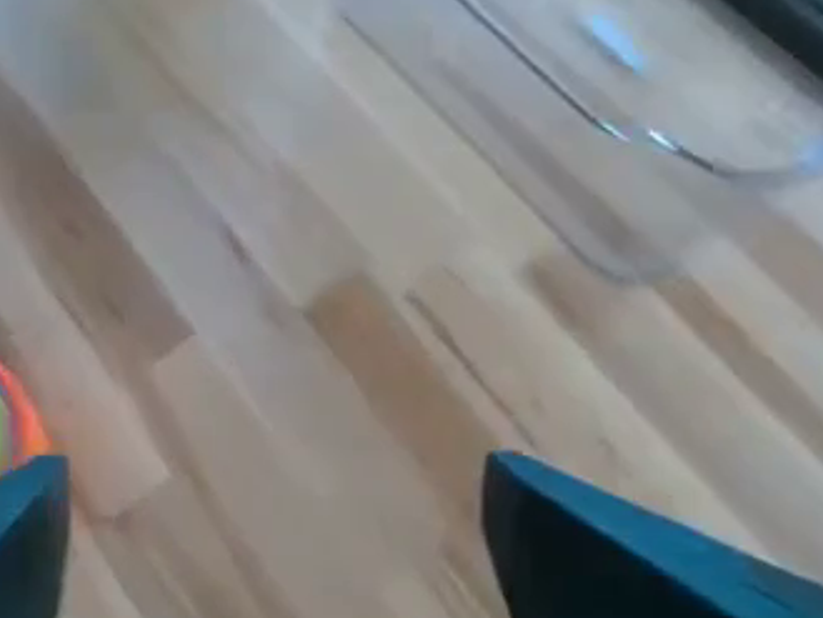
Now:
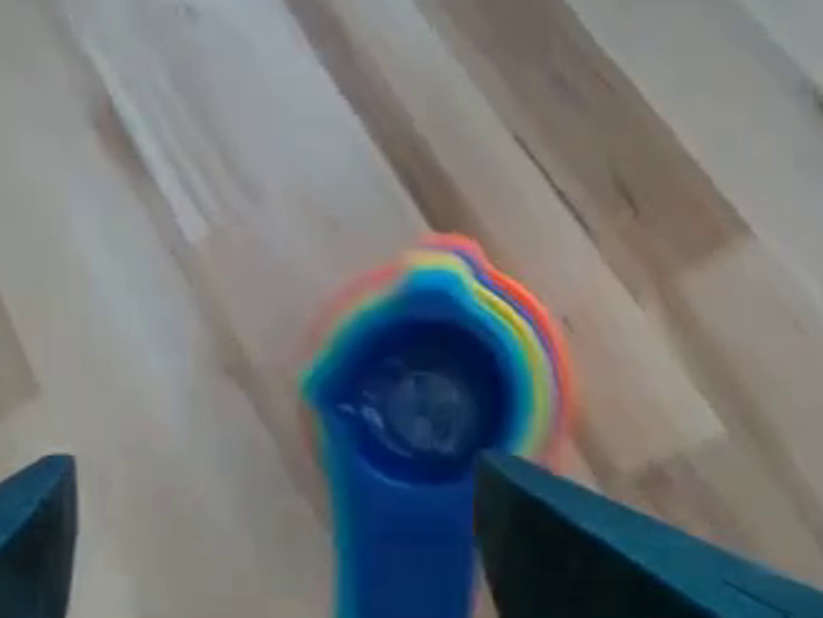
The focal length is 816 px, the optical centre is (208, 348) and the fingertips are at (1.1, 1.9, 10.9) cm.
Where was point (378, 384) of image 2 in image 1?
out of view
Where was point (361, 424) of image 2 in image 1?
out of view
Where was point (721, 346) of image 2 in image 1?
[173, 415]
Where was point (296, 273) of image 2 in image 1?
out of view
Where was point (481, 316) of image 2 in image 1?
out of view
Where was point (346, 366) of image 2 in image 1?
out of view
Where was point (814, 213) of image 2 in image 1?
[232, 318]
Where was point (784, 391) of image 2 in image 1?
[212, 445]
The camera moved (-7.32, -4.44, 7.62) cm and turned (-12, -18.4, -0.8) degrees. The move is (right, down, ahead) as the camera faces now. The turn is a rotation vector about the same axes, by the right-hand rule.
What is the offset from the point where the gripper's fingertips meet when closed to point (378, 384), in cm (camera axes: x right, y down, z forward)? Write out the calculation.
Match in image 1: out of view, so can't triangulate
Estimated depth ≈ 25.3 cm
Right of the camera = (x - centre x) * depth / focal length = (378 - 208) * 25.3 / 816 = 5.3 cm
Down from the camera = (y - centre y) * depth / focal length = (384 - 348) * 25.3 / 816 = 1.1 cm
Offset = (right, down, depth) - fingertips = (5.3, 1.1, 25.3) - (1.1, 1.9, 10.9) = (4.2, -0.8, 14.4) cm
Between the fingers? no
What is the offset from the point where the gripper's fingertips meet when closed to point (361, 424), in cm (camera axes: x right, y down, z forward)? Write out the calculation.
Match in image 1: out of view, so can't triangulate
Estimated depth ≈ 25.0 cm
Right of the camera = (x - centre x) * depth / focal length = (361 - 208) * 25.0 / 816 = 4.7 cm
Down from the camera = (y - centre y) * depth / focal length = (424 - 348) * 25.0 / 816 = 2.3 cm
Offset = (right, down, depth) - fingertips = (4.7, 2.3, 25.0) - (1.1, 1.9, 10.9) = (3.6, 0.4, 14.1) cm
Between the fingers? no
